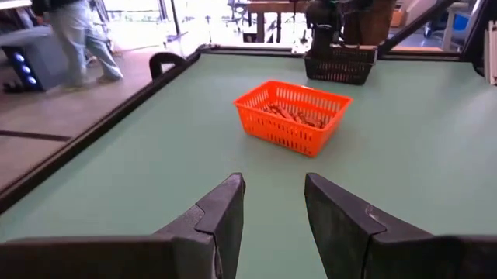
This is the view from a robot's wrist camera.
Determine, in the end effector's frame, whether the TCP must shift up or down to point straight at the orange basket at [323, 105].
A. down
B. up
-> A.
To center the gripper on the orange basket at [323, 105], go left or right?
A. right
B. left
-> A.
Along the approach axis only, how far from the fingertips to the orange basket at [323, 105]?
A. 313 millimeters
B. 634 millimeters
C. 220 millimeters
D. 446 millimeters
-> A.
